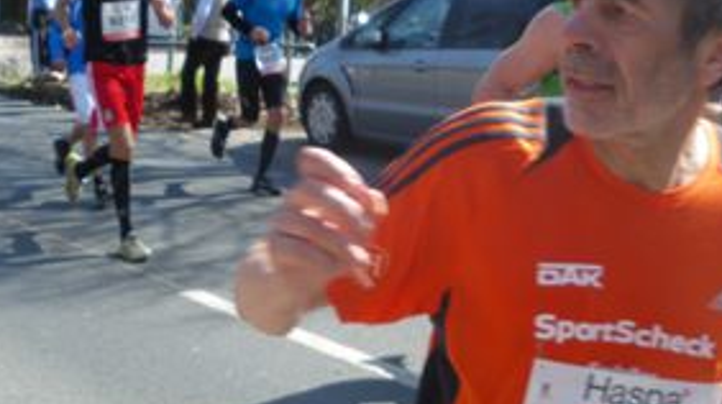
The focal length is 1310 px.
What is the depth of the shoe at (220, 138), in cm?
975.0
